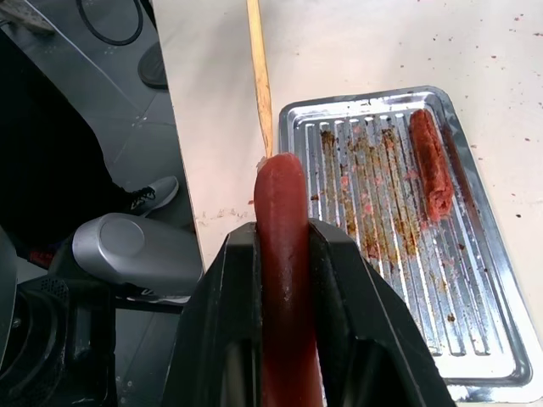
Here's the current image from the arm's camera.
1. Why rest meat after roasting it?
Resting helps the meat keep its juices when it is cut.
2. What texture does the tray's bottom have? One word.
Ridged
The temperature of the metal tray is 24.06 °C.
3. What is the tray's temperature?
The tray's temperature is 24.06 °C.
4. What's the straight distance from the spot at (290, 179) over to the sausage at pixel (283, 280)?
approximately 26 mm
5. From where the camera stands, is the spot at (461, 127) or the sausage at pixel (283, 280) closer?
the sausage at pixel (283, 280)
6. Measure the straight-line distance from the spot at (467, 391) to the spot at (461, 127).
approximately 177 mm
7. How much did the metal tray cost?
I can't tell the tray's price from the photo.
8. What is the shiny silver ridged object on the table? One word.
Tray
